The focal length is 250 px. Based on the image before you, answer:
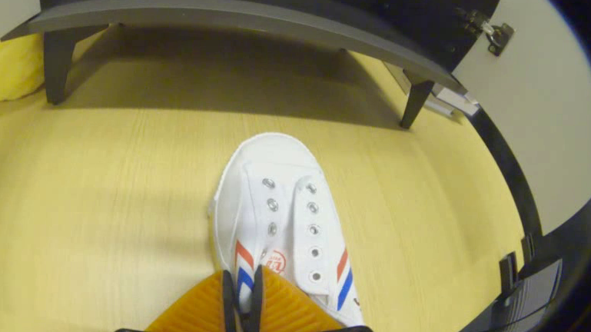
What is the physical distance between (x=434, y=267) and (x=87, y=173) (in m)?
0.369

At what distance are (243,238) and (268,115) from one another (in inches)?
6.37

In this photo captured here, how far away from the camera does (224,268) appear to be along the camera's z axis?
13.7 centimetres

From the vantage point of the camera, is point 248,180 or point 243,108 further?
point 243,108

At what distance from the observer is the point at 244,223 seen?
0.145 meters

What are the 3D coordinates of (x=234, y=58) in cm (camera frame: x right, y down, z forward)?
(-7.7, -16.8, 29.8)

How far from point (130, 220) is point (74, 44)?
0.188 metres

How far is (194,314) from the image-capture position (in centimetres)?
8.6

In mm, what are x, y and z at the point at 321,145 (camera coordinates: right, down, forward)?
(28, -24, 261)

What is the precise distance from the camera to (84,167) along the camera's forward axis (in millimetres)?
148

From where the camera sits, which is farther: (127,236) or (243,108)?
(243,108)

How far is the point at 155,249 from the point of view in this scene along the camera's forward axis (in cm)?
14.5

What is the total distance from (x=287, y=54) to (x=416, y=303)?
413mm

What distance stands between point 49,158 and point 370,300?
1.060ft

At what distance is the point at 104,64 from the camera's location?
0.689 ft

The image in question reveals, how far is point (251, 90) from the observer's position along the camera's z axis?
0.270 meters

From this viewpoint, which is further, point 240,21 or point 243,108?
point 243,108

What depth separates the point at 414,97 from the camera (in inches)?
12.42

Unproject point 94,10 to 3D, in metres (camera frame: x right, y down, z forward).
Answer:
(-0.126, -0.123, 0.090)

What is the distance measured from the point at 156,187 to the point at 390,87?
0.432 meters

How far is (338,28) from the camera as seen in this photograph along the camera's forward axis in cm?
17.6
